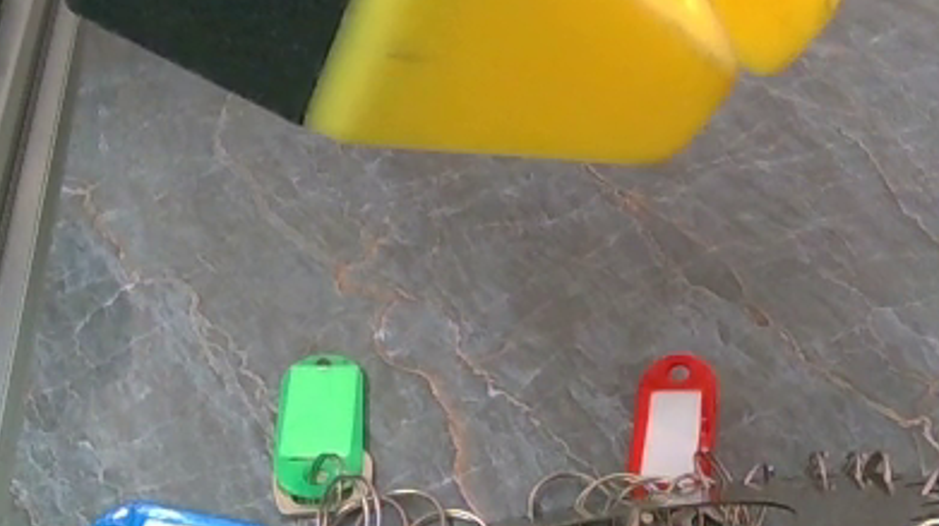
Query: Would a small pan to the left move the red-tagged key near x=673, y=419 closer to the edge of the picture?
Result: yes
Query: Pulling the green-tagged key near x=320, y=426 toward the side edge of the photo it's closest to: left or right?
Result: left
Query: Would the claim 'the green-tagged key near x=320, y=426 sits to the left of the red-tagged key near x=673, y=419 from the camera's view' be a mistake?
Result: no
